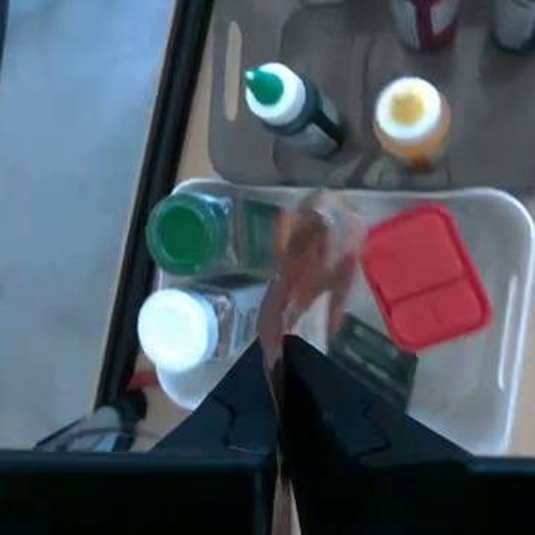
(1) I'm wondering whether the red-lidded box located at 419,268 is less wide than 0.8 in. Yes or no?
Solution: no
(2) i need the depth for the red-lidded box located at 419,268
Solution: 9.0 in
